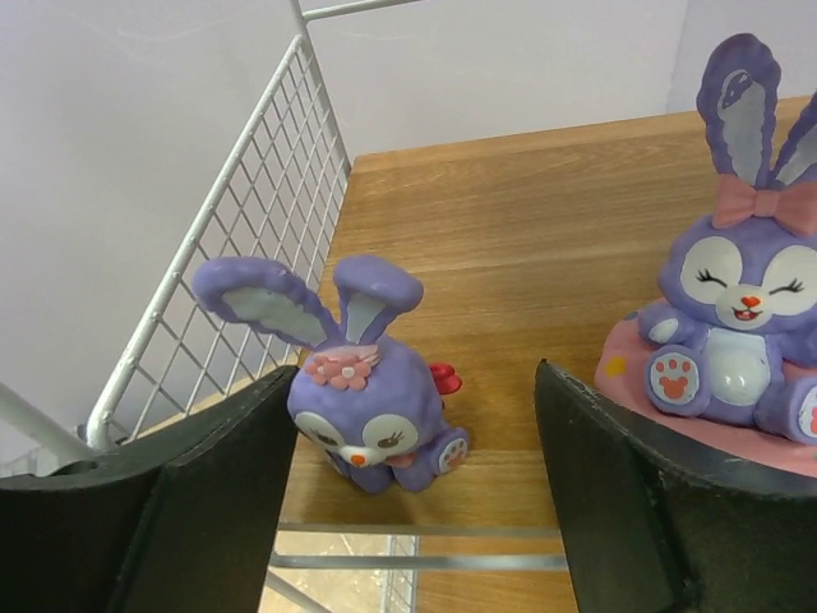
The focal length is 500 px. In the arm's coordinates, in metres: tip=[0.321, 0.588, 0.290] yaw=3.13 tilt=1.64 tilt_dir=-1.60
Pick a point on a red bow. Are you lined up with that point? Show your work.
Red bow: pixel (793, 207)
Spot straight below the gripper: (485, 601)
Error right in the image ≈ 0.094 m
Error up in the image ≈ 0.003 m
Image right, in the arm's axes = (cos(yaw), sin(yaw)) = (cos(3.13), sin(3.13)) = (-1.000, 0.012)
Image up, in the arm's axes = (-sin(yaw), cos(yaw)) = (-0.012, -1.000)
Move = error right × image right + error up × image up = 0.094 × (-1.000, 0.012) + 0.003 × (-0.012, -1.000) = (-0.094, -0.002) m
Goal = tip + move = (0.321, 0.588) + (-0.094, -0.002) = (0.227, 0.586) m
Length of the move = √((-0.094)² + (-0.002)²) = 0.094 m
Lined up (within 0.02 m)? 0.094 ≥ 0.02, so no
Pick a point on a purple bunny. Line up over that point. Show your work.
Purple bunny: pixel (738, 273)
Spot straight below the gripper: (485, 601)
Error right in the image ≈ 0.082 m
Error up in the image ≈ -0.005 m, ignoring height (the point only appears above the landing spot because of the viewpoint)
Image right, in the arm's axes = (cos(yaw), sin(yaw)) = (cos(3.13), sin(3.13)) = (-1.000, 0.012)
Image up, in the arm's axes = (-sin(yaw), cos(yaw)) = (-0.012, -1.000)
Move = error right × image right + error up × image up = 0.082 × (-1.000, 0.012) + (-0.005) × (-0.012, -1.000) = (-0.082, 0.006) m
Goal = tip + move = (0.321, 0.588) + (-0.082, 0.006) = (0.239, 0.594) m
Length of the move = √((-0.082)² + 0.006²) = 0.082 m
Lined up already (within 0.02 m)? 0.082 ≥ 0.02, so no
